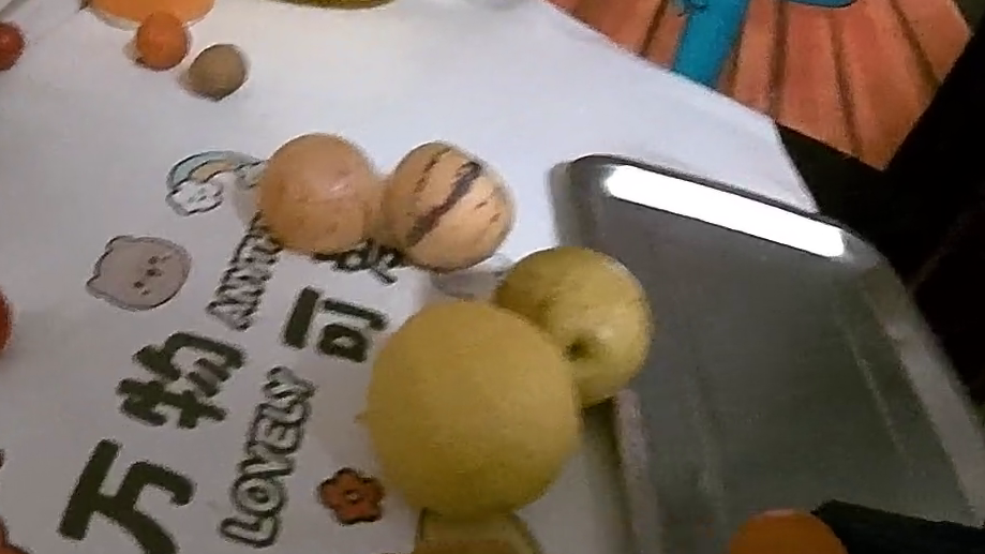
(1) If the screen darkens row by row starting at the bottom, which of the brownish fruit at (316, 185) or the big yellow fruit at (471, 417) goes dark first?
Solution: The big yellow fruit
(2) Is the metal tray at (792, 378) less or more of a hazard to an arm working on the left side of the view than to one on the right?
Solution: Less
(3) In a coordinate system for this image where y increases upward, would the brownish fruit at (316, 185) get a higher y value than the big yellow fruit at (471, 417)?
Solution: Yes
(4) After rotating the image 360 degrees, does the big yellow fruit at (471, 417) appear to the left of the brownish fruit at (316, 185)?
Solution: No
